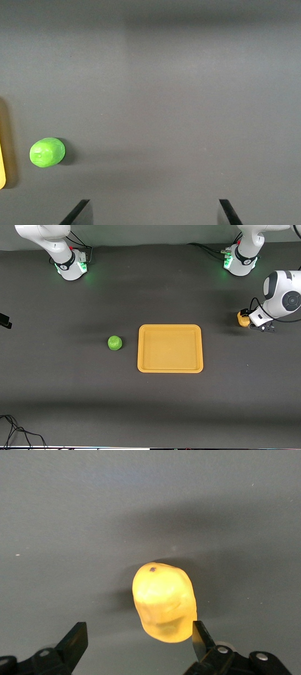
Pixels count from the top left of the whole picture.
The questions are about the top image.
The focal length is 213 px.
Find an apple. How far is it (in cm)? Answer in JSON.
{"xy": [47, 153], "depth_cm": 52.5}
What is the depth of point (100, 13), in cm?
51.4
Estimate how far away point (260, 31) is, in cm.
51.6
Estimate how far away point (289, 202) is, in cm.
60.3
